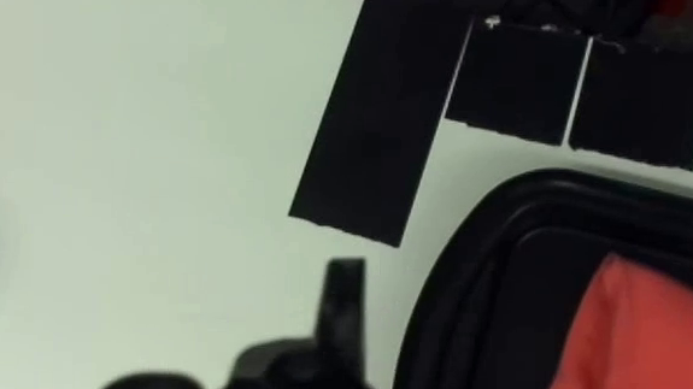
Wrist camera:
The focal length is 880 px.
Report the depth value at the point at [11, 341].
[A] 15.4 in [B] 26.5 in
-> A
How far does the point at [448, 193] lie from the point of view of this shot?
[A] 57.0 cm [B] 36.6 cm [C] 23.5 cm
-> B
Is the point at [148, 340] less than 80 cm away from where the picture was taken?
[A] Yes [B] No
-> A
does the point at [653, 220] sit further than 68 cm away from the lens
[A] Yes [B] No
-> B
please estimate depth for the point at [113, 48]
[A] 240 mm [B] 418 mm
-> B
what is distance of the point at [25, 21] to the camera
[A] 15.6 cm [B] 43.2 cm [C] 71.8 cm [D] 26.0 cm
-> B
